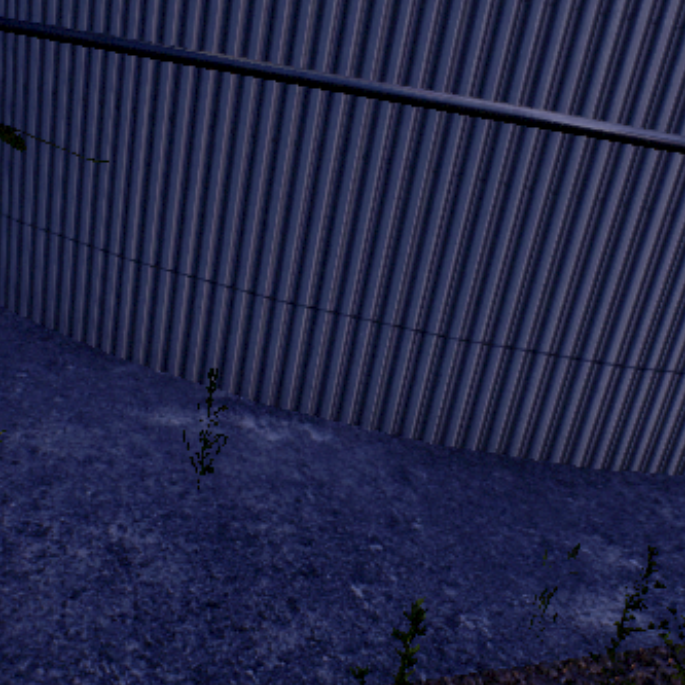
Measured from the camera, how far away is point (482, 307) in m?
5.37

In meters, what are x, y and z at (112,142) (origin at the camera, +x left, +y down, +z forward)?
(2.03, -1.77, 5.54)

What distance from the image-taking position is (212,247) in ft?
18.2

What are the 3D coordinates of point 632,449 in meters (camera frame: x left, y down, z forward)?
(-2.50, 0.90, 5.98)

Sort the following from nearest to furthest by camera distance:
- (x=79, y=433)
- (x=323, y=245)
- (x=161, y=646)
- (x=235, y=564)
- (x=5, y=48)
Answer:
(x=161, y=646) < (x=235, y=564) < (x=79, y=433) < (x=323, y=245) < (x=5, y=48)

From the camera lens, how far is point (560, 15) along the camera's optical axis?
14.9ft

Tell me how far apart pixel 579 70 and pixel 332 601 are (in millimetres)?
3956

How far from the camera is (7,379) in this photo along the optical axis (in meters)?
5.41

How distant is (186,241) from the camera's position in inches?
220

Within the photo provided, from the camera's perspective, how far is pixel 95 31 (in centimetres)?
531

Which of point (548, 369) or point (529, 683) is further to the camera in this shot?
point (548, 369)

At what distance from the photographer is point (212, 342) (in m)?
5.84

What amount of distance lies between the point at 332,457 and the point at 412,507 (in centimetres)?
76

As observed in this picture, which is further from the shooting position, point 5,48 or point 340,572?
point 5,48

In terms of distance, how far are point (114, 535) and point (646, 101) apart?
15.5 ft

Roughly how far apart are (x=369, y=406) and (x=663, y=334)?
249 centimetres

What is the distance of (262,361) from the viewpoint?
5.76 m

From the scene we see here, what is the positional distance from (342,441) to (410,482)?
685 millimetres

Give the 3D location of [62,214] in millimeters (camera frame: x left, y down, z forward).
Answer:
(2656, -1221, 6008)

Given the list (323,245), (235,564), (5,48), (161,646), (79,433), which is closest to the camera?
(161,646)

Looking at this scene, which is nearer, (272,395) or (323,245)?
(323,245)

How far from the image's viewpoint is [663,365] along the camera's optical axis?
5682 mm

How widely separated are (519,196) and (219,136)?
8.00 feet
